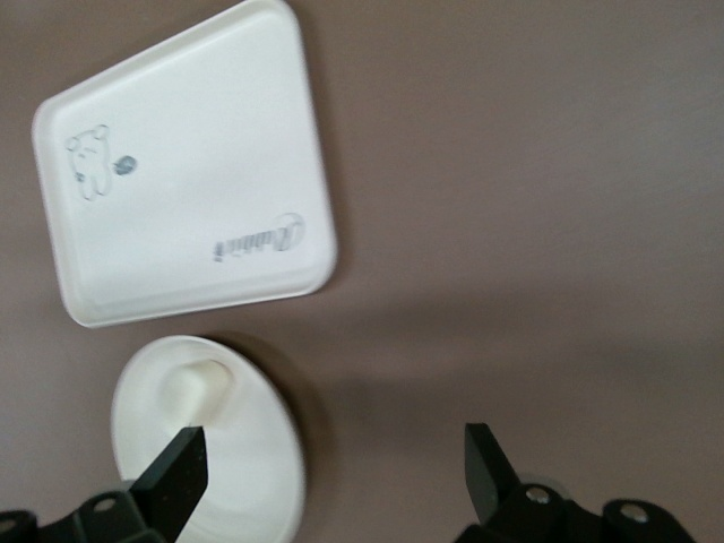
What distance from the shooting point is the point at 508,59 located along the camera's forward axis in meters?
0.264

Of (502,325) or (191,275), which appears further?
(191,275)

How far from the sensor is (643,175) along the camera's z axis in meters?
0.242

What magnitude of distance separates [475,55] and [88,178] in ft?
1.189

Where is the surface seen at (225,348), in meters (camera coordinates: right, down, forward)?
(-0.111, 0.060, 0.349)

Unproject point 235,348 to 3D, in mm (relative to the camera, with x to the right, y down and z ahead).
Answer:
(-107, 63, 363)

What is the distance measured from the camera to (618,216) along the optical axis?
248mm

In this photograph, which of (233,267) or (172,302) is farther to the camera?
(172,302)

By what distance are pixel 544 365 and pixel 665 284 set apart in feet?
0.266

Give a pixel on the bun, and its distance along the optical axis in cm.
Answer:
(198, 390), 35.0 cm

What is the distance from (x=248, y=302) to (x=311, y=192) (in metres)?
0.101

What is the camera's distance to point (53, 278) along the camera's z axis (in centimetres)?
44.8

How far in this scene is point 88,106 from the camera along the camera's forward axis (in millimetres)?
406

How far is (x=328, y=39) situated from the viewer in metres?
0.308

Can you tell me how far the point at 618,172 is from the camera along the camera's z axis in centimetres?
24.6

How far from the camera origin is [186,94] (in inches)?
14.03

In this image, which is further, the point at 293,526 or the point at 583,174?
the point at 293,526

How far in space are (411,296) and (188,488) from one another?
7.66 inches

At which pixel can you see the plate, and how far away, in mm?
(243, 476), 366 mm
